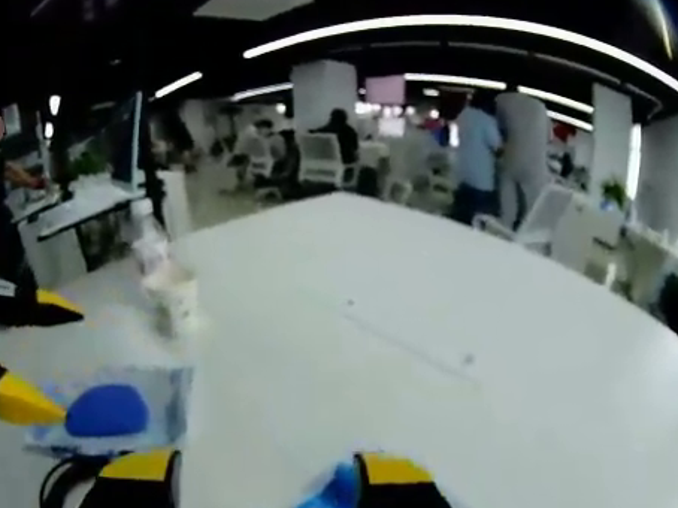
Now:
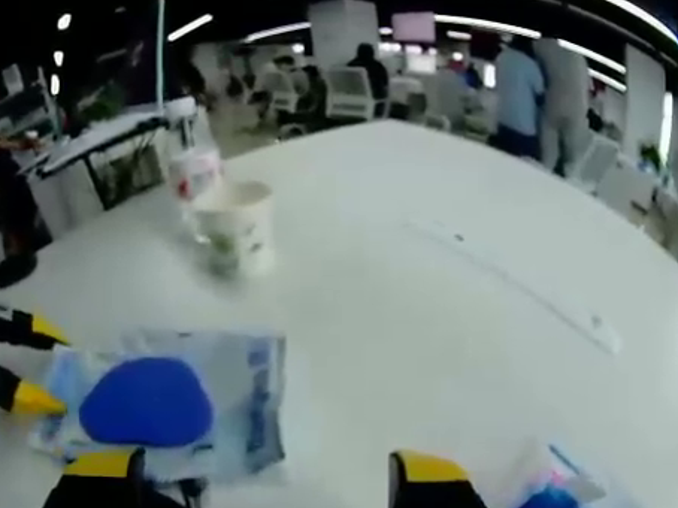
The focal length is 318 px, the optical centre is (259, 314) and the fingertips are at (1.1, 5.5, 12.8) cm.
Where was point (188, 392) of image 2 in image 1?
[133, 404]
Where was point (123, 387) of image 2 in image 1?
[93, 401]
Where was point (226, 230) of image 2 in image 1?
[164, 302]
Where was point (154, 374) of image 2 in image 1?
[114, 394]
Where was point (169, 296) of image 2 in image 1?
[127, 345]
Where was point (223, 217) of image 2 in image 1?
[161, 293]
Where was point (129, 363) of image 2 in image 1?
[97, 387]
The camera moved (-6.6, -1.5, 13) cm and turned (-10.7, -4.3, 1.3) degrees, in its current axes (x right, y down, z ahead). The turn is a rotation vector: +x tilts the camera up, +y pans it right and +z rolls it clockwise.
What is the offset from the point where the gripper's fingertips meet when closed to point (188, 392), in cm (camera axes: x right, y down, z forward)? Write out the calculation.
Same point in image 1: (133, 404)
Lens distortion: too large to triangulate
Depth by eye ~ 21.6 cm
Right of the camera ~ -5.0 cm
Down from the camera ~ 5.5 cm
Offset = (right, down, depth) - fingertips = (-5.0, 5.5, 21.6) - (1.1, 5.5, 12.8) = (-6.1, 0.0, 8.8) cm
If I closed now, would that point be between the fingertips? no
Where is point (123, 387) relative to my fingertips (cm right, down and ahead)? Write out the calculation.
Same point in image 1: (93, 401)
Lens distortion: too large to triangulate
Depth by eye ~ 22.7 cm
Right of the camera ~ -10.7 cm
Down from the camera ~ 5.7 cm
Offset = (right, down, depth) - fingertips = (-10.7, 5.7, 22.7) - (1.1, 5.5, 12.8) = (-11.8, 0.2, 9.9) cm
If I closed now, would that point be between the fingertips? no
